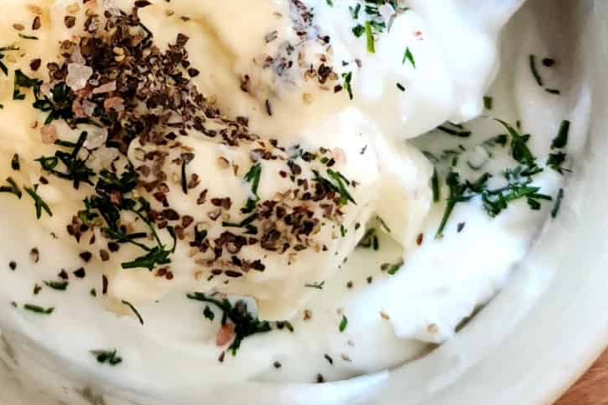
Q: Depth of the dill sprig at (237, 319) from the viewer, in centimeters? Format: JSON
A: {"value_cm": 22.1}
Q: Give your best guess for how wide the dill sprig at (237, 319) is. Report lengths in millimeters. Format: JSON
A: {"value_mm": 9}
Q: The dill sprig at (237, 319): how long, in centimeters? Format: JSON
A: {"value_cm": 1.5}
